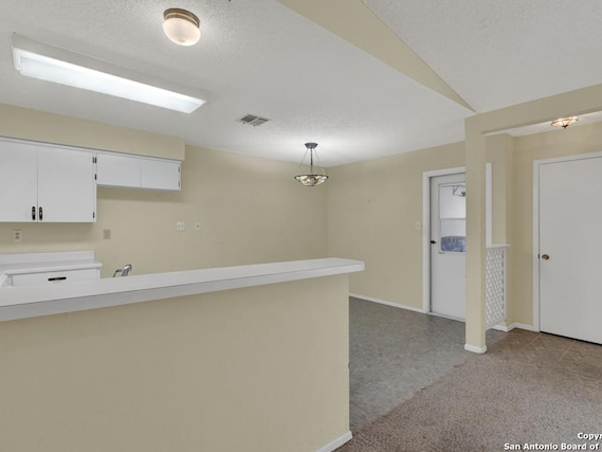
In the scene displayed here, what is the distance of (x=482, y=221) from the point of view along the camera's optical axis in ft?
10.0

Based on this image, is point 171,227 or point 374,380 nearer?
point 374,380

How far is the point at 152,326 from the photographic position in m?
1.22

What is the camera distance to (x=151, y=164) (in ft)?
12.3

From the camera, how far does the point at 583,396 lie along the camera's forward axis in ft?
7.50

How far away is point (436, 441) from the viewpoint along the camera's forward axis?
1.84 m

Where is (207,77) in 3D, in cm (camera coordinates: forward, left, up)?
(233, 69, 110)

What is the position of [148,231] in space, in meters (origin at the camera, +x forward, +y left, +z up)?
(4.00, 1.93, -0.07)

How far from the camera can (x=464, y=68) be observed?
7.84ft

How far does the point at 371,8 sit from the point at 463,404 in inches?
108

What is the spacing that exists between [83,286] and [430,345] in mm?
3285

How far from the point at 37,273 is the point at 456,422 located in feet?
12.2

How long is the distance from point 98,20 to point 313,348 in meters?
2.13

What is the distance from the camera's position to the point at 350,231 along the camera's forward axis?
5599 mm

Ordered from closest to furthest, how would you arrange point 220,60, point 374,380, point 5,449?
point 5,449 < point 220,60 < point 374,380

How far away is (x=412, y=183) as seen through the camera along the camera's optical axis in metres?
4.67

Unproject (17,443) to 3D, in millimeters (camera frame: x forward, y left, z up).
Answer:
(988, 878, -673)

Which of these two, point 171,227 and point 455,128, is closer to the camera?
point 455,128

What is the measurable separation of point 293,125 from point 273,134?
1.51ft

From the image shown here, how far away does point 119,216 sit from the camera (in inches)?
149

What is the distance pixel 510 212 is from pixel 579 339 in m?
1.58

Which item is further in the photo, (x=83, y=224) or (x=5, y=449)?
(x=83, y=224)

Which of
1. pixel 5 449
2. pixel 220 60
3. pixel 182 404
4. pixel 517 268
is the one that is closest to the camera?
pixel 5 449
